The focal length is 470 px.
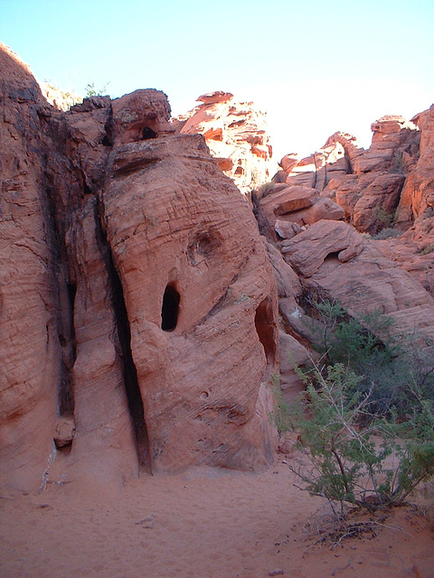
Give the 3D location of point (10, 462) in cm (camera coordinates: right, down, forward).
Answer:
(-240, 202, 541)

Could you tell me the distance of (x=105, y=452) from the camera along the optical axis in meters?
5.88

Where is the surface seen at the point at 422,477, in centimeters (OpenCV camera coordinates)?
(176, 162, 399)

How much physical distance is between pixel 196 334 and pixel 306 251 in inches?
266

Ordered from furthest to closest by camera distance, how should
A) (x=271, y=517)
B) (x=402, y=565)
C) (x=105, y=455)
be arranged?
1. (x=105, y=455)
2. (x=271, y=517)
3. (x=402, y=565)

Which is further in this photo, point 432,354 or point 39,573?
point 432,354

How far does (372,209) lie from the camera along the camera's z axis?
2547 cm

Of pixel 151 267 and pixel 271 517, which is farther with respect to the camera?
pixel 151 267

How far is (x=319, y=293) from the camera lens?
1175 cm

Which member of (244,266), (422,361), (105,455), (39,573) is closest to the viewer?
(39,573)

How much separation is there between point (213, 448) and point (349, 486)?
8.28 feet

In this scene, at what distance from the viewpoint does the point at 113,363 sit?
21.1 feet

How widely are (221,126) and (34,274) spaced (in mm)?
17740

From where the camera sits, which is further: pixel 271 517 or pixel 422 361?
pixel 422 361

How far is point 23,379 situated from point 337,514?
386cm

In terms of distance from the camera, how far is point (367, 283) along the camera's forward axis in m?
11.5

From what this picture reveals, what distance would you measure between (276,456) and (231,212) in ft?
13.2

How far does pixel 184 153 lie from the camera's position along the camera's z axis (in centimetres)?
742

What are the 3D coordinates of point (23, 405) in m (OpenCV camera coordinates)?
(-2.34, 1.42, 5.62)

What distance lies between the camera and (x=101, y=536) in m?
4.64

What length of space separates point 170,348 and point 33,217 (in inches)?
108

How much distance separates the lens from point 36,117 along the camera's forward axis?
7.31 metres

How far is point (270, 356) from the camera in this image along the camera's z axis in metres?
9.12
